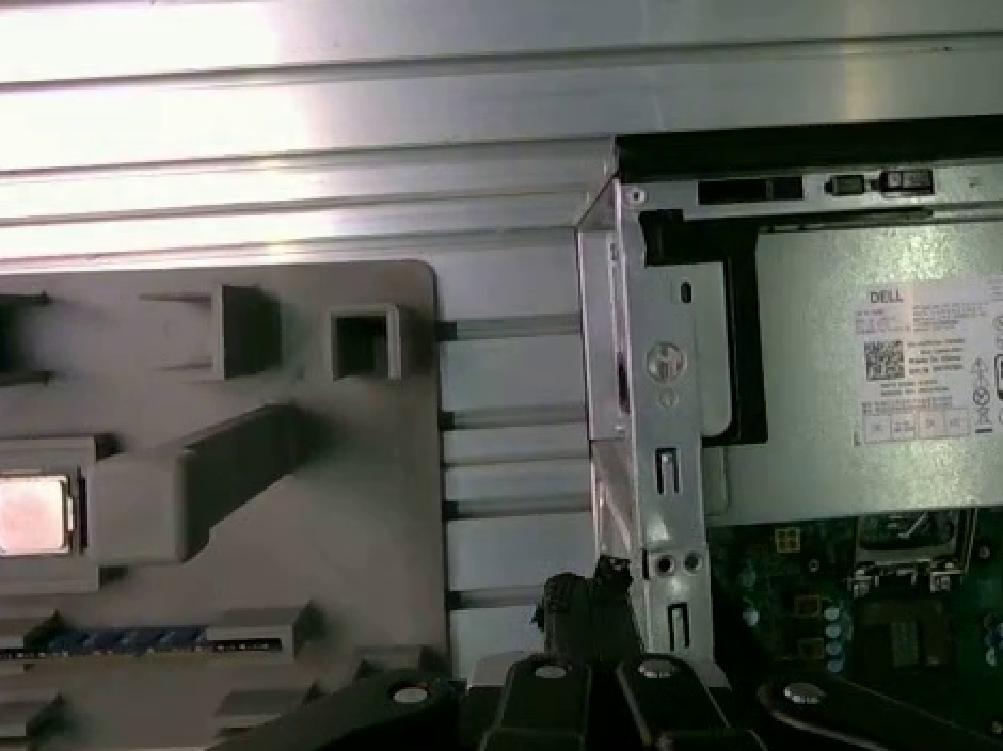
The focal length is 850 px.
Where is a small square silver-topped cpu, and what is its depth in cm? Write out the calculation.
Pixel: (33, 504)
Opposite edges: (33, 474), (33, 555)
Size in the image = 555 - 474 = 81 px
Physical size ≈ 3.4 cm
Distance = focal length * physical size / size in the image = 850 * 3.4 / 81 = 35.7 cm
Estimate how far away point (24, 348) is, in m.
0.37
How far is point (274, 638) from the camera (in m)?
0.35
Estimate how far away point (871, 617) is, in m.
0.36
